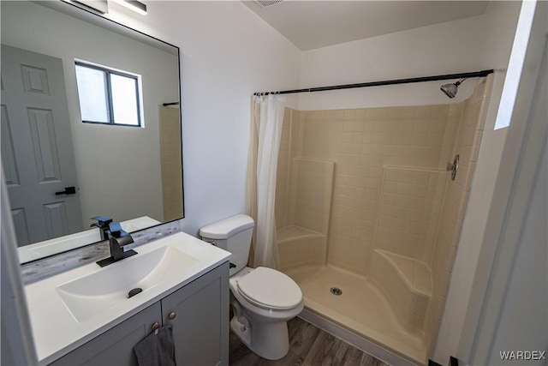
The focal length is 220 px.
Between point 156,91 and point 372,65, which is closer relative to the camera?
point 156,91

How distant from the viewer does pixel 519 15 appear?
90 centimetres

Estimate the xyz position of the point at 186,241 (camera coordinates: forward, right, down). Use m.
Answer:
(1.30, -0.52, 0.35)

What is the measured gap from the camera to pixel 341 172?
234 cm

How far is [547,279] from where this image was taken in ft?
1.14

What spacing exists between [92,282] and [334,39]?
2521mm

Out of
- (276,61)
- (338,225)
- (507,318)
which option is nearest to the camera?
(507,318)

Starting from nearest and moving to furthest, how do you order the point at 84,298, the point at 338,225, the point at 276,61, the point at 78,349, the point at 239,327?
the point at 78,349 → the point at 84,298 → the point at 239,327 → the point at 276,61 → the point at 338,225

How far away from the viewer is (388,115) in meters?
2.03

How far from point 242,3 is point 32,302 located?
6.66 ft

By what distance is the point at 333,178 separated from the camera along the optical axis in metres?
2.37

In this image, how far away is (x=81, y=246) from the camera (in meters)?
1.02

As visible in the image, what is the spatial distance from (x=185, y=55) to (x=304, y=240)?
200 centimetres

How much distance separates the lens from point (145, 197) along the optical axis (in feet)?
4.16

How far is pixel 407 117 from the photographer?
1.96 m

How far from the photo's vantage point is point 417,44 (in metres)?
1.86

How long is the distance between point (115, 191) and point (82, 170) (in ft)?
0.57

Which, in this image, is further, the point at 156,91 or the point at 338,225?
the point at 338,225

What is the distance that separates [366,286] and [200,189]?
1.90m

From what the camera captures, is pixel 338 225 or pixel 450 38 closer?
pixel 450 38

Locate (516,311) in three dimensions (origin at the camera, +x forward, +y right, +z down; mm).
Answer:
(378, 420, 222)

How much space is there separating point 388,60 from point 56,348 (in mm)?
2684

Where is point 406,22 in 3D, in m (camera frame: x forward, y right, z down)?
(1.76, 1.07, -1.29)
